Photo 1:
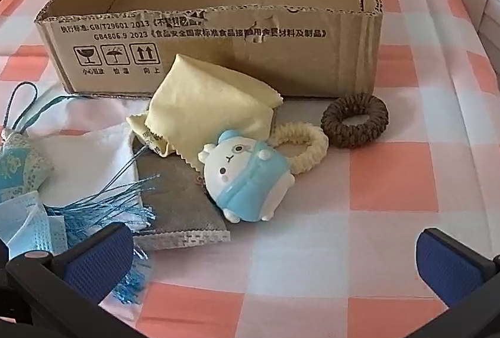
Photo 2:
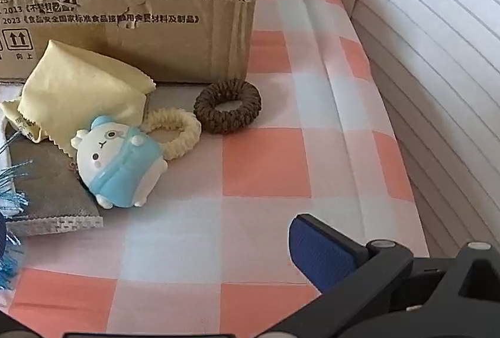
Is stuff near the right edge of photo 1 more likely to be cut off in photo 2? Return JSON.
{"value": "no"}
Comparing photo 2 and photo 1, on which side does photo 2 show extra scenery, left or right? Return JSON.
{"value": "right"}
